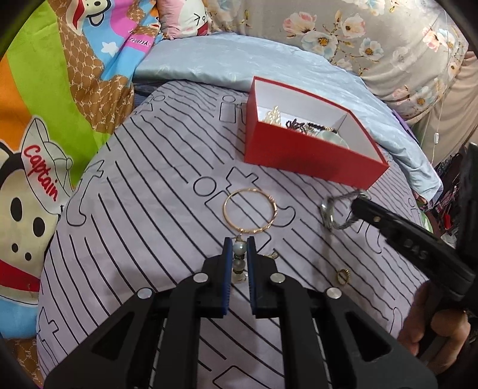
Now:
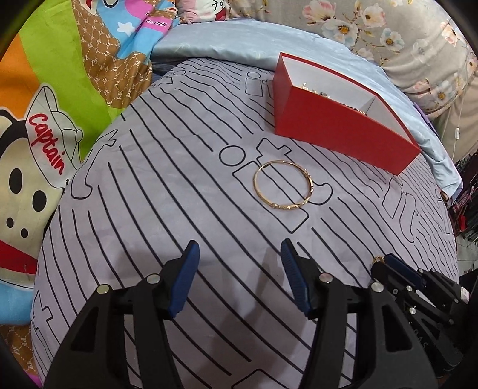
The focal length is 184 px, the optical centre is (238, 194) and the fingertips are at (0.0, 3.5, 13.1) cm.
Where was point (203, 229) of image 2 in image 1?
[181, 252]
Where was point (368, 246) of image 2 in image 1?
[331, 260]
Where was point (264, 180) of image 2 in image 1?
[232, 208]
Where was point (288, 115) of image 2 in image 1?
[254, 146]
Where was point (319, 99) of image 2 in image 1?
[283, 131]
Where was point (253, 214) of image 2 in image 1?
[222, 239]
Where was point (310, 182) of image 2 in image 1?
[274, 207]
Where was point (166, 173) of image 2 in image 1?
[148, 204]
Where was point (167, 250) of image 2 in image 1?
[153, 270]
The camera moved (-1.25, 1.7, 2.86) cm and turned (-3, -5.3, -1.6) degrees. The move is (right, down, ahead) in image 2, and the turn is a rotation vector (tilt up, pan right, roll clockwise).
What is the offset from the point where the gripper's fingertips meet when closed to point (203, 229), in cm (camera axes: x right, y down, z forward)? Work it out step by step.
In image 1: (181, 252)
Lens distortion: too large to triangulate
Estimated depth: about 13.5 cm
Right of the camera = (x - centre x) * depth / focal length = (203 - 238) * 13.5 / 184 = -2.6 cm
Down from the camera = (y - centre y) * depth / focal length = (229 - 194) * 13.5 / 184 = 2.6 cm
From the fingertips = (right, down, depth) - fingertips = (-2.6, 2.6, 13.5) - (0.0, 3.5, 13.1) = (-2.6, -0.9, 0.4) cm
If I closed now, would that point be between the fingertips? maybe
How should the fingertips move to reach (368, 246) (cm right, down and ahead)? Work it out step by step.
In image 1: (331, 260)
Lens distortion: too large to triangulate
Estimated depth: about 14.8 cm
Right of the camera: about 13.3 cm
Down from the camera: about 5.2 cm
From the fingertips = (right, down, depth) - fingertips = (13.3, 5.2, 14.8) - (0.0, 3.5, 13.1) = (13.3, 1.7, 1.7) cm
If I closed now, would that point be between the fingertips? no
